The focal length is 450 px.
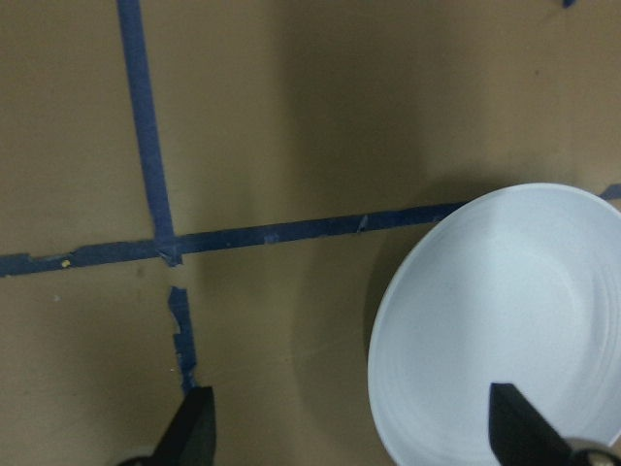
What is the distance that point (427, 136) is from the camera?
0.920 feet

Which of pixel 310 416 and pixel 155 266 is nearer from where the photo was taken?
pixel 155 266

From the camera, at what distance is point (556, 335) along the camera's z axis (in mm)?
308

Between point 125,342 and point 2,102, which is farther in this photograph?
point 125,342

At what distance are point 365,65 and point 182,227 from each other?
142 millimetres

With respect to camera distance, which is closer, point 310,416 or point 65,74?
point 65,74

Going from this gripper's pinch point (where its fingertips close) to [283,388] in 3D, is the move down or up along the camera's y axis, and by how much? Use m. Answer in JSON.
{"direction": "down", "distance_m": 0.041}

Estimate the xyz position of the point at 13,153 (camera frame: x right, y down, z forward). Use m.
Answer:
(-0.155, -0.040, 0.230)

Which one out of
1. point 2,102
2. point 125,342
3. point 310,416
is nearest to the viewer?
point 2,102

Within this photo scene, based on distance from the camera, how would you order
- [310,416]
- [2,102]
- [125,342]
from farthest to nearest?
[310,416]
[125,342]
[2,102]

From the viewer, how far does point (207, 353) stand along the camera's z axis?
0.881ft

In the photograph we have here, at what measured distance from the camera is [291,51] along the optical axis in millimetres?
251

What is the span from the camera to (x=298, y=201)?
268mm

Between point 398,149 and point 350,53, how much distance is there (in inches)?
2.47

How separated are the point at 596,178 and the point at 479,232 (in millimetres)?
111

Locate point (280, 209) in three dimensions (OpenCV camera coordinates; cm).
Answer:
(-2.0, -1.4, 26.6)

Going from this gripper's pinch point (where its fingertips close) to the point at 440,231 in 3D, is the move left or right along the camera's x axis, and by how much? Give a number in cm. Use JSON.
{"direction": "right", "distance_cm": 6.2}

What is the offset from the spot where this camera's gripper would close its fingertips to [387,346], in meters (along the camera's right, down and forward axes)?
(0.033, 0.011, 0.114)

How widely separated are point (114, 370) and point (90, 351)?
0.017 m

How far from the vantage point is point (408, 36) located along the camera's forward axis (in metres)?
0.266

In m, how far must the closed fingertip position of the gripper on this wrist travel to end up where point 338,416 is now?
0.147

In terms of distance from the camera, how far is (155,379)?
0.261 m

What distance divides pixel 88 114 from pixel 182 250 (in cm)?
8.7

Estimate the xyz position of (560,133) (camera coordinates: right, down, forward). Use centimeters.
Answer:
(16.6, -6.7, 30.3)

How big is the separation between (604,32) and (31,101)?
0.350 m

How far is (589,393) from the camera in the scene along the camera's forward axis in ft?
1.030

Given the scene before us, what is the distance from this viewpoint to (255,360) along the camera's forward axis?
0.913 ft
